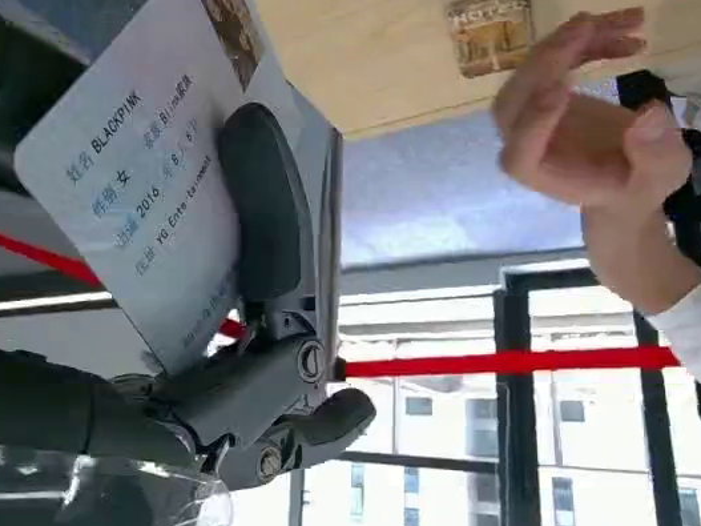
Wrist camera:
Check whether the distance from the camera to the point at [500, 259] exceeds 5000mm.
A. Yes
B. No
B
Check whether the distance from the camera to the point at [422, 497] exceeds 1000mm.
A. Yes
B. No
A
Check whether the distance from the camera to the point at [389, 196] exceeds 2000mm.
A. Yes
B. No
A
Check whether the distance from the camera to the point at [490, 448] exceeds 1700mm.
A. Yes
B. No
A
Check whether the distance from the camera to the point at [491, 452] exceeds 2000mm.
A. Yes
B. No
A
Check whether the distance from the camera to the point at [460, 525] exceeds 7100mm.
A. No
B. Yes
A
